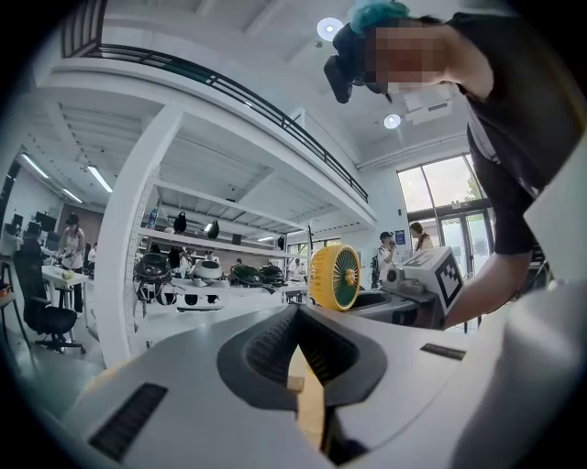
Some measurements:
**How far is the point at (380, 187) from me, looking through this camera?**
4.27 m

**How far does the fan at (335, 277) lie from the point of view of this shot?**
0.15 m

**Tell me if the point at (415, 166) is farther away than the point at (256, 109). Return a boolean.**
True

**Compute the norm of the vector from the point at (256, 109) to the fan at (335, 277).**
2.62 m

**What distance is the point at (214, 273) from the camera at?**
1.21 m

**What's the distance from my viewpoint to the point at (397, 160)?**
3.79 m

